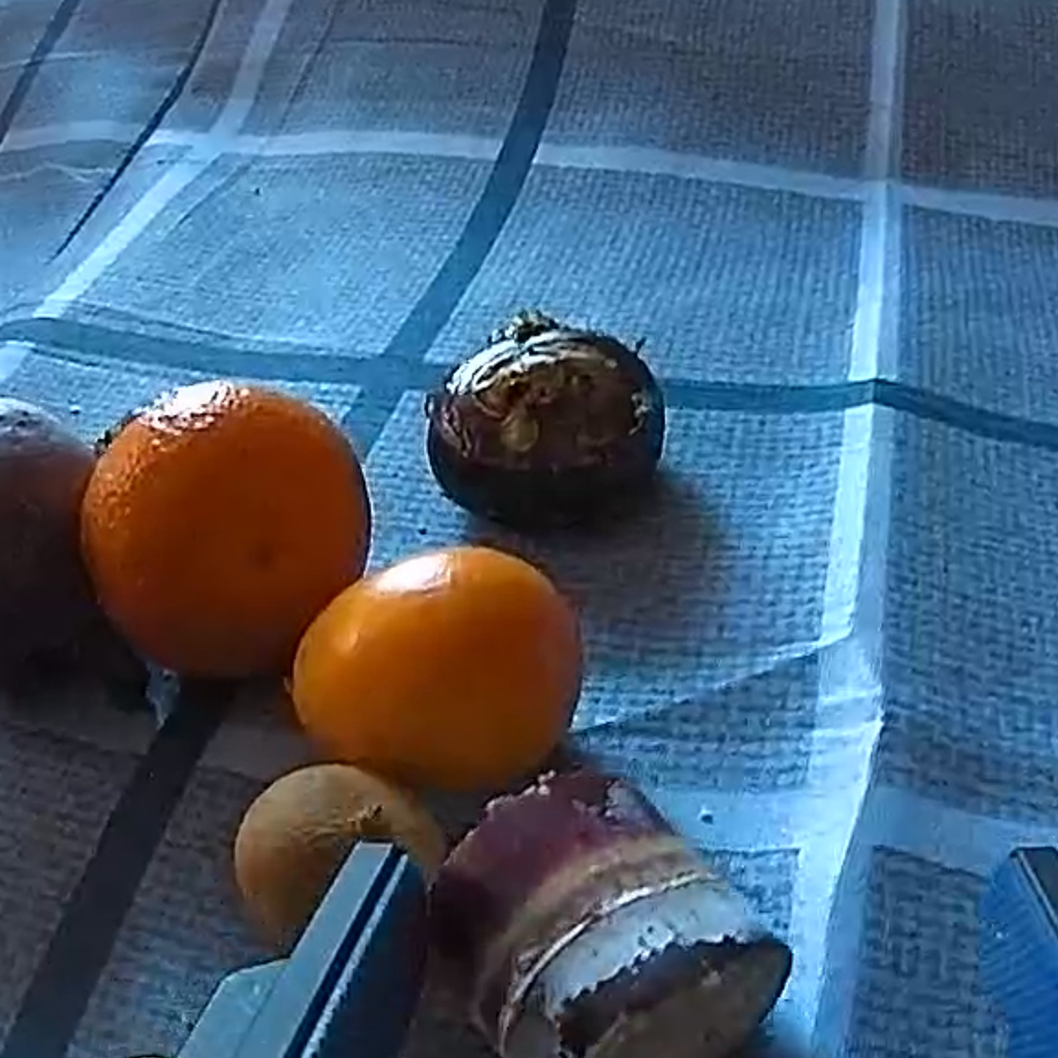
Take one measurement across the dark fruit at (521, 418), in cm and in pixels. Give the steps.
Real size ≈ 4.4 cm
Opposite edges: (434, 392), (659, 460)
Apparent size = √((659 − 434)² + (460 − 392)²) = 235 px
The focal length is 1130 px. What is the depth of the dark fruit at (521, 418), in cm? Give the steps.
Distance = focal length × real size / apparent size = 1130 × 4.4 / 235 = 21.2 cm
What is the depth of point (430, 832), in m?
0.14
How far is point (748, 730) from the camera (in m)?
0.17
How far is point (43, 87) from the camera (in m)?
0.34
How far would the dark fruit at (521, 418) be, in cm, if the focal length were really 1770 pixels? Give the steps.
Distance = focal length × real size / apparent size = 1770 × 4.4 / 235 = 33.1 cm
